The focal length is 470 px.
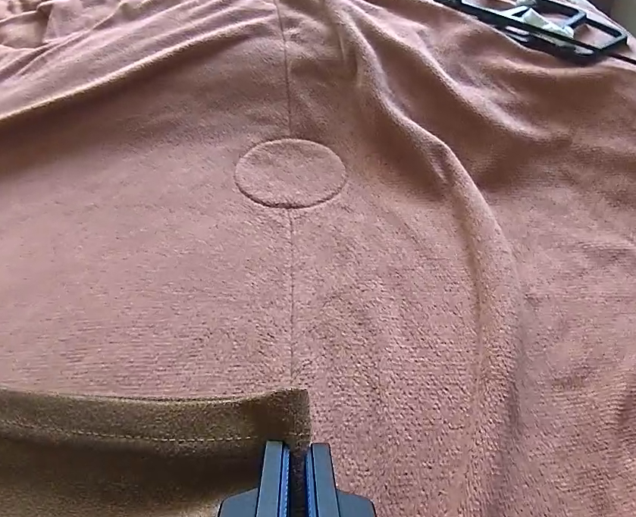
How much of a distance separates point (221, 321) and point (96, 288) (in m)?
0.063

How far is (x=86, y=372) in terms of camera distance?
18.0cm

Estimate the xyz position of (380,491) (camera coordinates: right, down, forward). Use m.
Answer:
(0.024, 0.086, 0.161)

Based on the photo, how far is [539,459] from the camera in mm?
176

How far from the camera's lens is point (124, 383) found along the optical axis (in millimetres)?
179

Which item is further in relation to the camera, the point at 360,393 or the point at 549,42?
the point at 549,42

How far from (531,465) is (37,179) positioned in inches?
11.85

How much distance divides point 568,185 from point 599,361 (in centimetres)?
12.1

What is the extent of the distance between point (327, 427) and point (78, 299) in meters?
0.126

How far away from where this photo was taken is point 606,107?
1.006ft

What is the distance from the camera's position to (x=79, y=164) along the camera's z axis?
253 mm

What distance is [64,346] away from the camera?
0.185 m

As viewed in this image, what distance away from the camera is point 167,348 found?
18.9 centimetres

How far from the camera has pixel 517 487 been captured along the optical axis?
168 mm

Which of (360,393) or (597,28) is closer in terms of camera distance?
(360,393)

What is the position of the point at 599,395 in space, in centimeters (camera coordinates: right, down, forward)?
(13.8, 6.0, 19.6)

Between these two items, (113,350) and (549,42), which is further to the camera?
(549,42)
